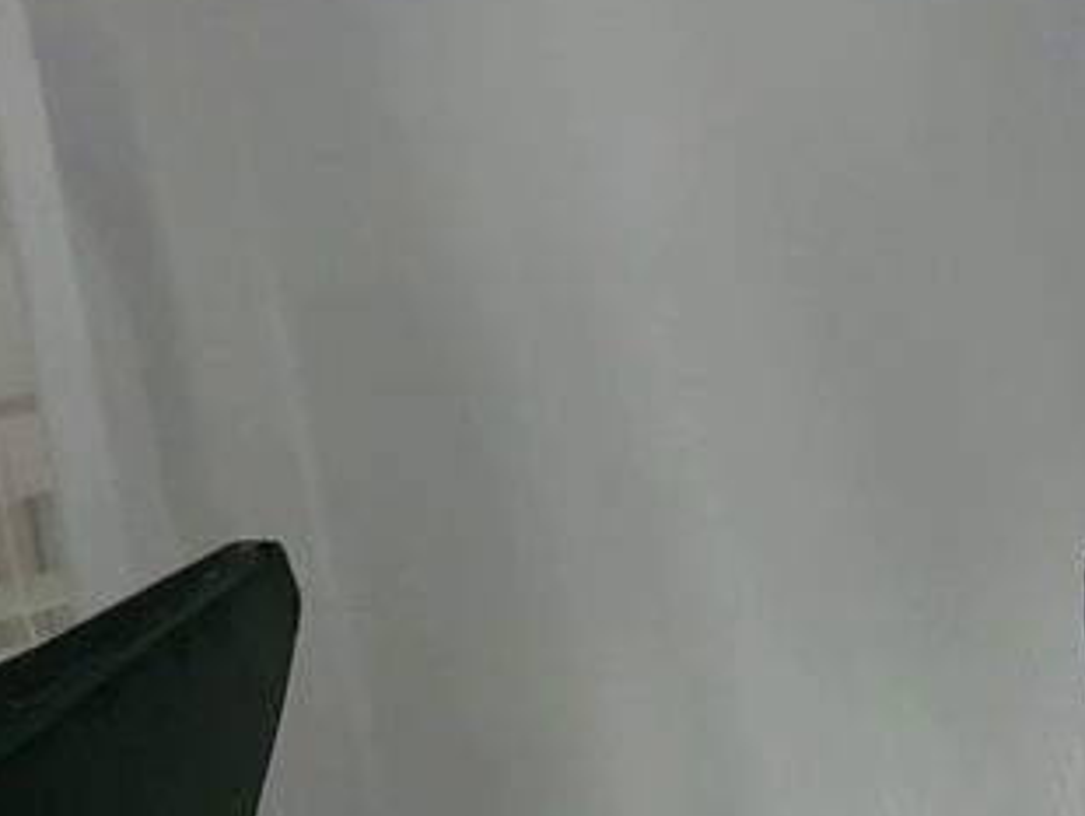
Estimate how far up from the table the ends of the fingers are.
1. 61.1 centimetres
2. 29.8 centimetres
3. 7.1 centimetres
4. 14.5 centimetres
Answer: 2. 29.8 centimetres
